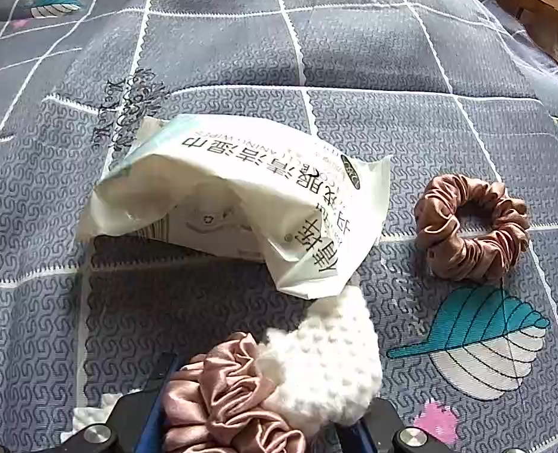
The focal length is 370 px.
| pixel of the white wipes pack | (237, 203) |
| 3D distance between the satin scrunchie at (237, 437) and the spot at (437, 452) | 4.8 cm |
